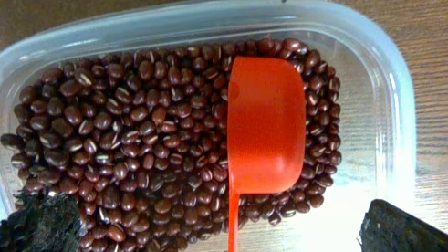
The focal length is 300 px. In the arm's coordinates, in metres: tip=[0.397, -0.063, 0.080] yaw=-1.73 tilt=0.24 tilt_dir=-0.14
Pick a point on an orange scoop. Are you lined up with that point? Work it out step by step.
Orange scoop: at (265, 87)
Where the gripper would land: (225, 182)
Error right in the image ≈ 0.014 m
Error up in the image ≈ 0.038 m
Image right, in the arm's axes = (cos(yaw), sin(yaw)) = (cos(-1.73), sin(-1.73)) = (-0.159, -0.987)
Image up, in the arm's axes = (-sin(yaw), cos(yaw)) = (0.987, -0.159)
Move = error right * image right + error up * image up = 0.014 * (-0.159, -0.987) + 0.038 * (0.987, -0.159) = (0.035, -0.020) m
Target = tip + move = (0.397, -0.063) + (0.035, -0.020) = (0.432, -0.083) m
Length of the move = sqrt(0.035^2 + (-0.020)^2) = 0.040 m
Lined up (within 0.02 m)? 0.040 >= 0.02, so no
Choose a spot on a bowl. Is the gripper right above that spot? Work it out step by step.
Bowl: at (312, 241)
Where the gripper would land: (225, 182)
Error right in the image ≈ 0.058 m
Error up in the image ≈ -0.075 m
Image right, in the arm's axes = (cos(yaw), sin(yaw)) = (cos(-1.73), sin(-1.73)) = (-0.159, -0.987)
Image up, in the arm's axes = (-sin(yaw), cos(yaw)) = (0.987, -0.159)
Move = error right * image right + error up * image up = 0.058 * (-0.159, -0.987) + (-0.075) * (0.987, -0.159) = (-0.083, -0.045) m
Target = tip + move = (0.397, -0.063) + (-0.083, -0.045) = (0.314, -0.108) m
Length of the move = sqrt((-0.083)^2 + (-0.045)^2) = 0.094 m
Lined up (within 0.02 m)? 0.094 >= 0.02, so no
